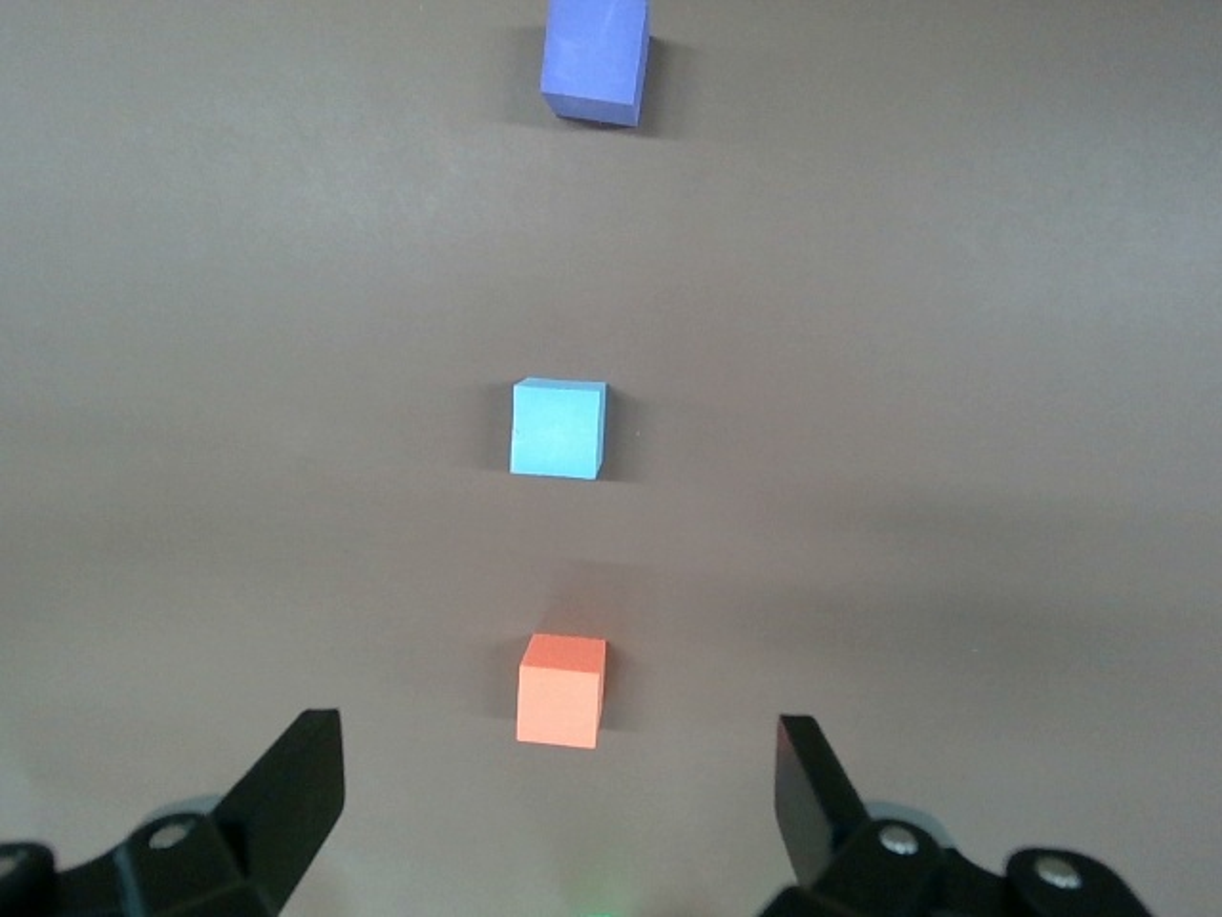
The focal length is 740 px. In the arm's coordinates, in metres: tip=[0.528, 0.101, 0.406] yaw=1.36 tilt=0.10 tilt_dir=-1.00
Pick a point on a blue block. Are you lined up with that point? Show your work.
Blue block: pixel (558, 426)
Spot straight below the gripper: (635, 440)
Gap right in the image ≈ -0.049 m
Gap up in the image ≈ 0.019 m
Image right, in the arm's axes = (cos(yaw), sin(yaw)) = (cos(1.36), sin(1.36)) = (0.209, 0.978)
Image up, in the arm's axes = (-sin(yaw), cos(yaw)) = (-0.978, 0.209)
Move = gap right × image right + gap up × image up = -0.049 × (0.209, 0.978) + 0.019 × (-0.978, 0.209) = (-0.029, -0.044) m
Goal = tip + move = (0.528, 0.101) + (-0.029, -0.044) = (0.499, 0.057) m
Distance to move = √((-0.029)² + (-0.044)²) = 0.053 m
Lined up (within 0.02 m)? 0.053 ≥ 0.02, so no
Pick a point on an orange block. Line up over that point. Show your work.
Orange block: pixel (562, 688)
Spot straight below the gripper: (635, 440)
Gap right in the image ≈ -0.054 m
Gap up in the image ≈ -0.178 m
Image right, in the arm's axes = (cos(yaw), sin(yaw)) = (cos(1.36), sin(1.36)) = (0.209, 0.978)
Image up, in the arm's axes = (-sin(yaw), cos(yaw)) = (-0.978, 0.209)
Move = gap right × image right + gap up × image up = -0.054 × (0.209, 0.978) + (-0.178) × (-0.978, 0.209) = (0.163, -0.090) m
Goal = tip + move = (0.528, 0.101) + (0.163, -0.090) = (0.691, 0.011) m
Distance to move = √(0.163² + (-0.090)²) = 0.186 m
Lined up before the move (within 0.02 m)? 0.186 ≥ 0.02, so no
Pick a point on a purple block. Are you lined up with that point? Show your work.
Purple block: pixel (594, 58)
Spot straight below the gripper: (635, 440)
Gap right in the image ≈ -0.021 m
Gap up in the image ≈ 0.246 m
Image right, in the arm's axes = (cos(yaw), sin(yaw)) = (cos(1.36), sin(1.36)) = (0.209, 0.978)
Image up, in the arm's axes = (-sin(yaw), cos(yaw)) = (-0.978, 0.209)
Move = gap right × image right + gap up × image up = -0.021 × (0.209, 0.978) + 0.246 × (-0.978, 0.209) = (-0.245, 0.031) m
Goal = tip + move = (0.528, 0.101) + (-0.245, 0.031) = (0.283, 0.132) m
Distance to move = √((-0.245)² + 0.031²) = 0.247 m
Lined up (within 0.02 m)? 0.247 ≥ 0.02, so no
